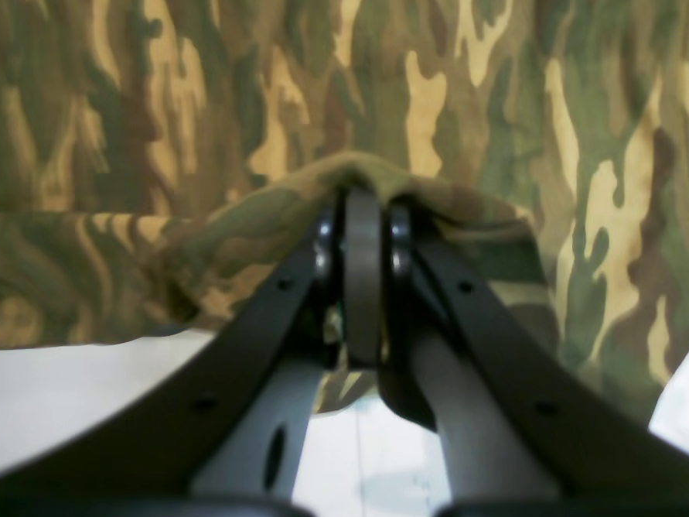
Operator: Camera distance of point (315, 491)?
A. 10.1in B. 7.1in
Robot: A
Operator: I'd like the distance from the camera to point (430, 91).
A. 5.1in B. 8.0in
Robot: B
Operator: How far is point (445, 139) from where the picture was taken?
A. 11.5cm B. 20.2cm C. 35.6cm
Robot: B
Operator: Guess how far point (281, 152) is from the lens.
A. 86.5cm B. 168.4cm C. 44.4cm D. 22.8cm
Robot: D
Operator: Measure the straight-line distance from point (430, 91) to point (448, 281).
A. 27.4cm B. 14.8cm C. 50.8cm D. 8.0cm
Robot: B
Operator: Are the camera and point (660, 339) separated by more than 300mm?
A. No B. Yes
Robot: A
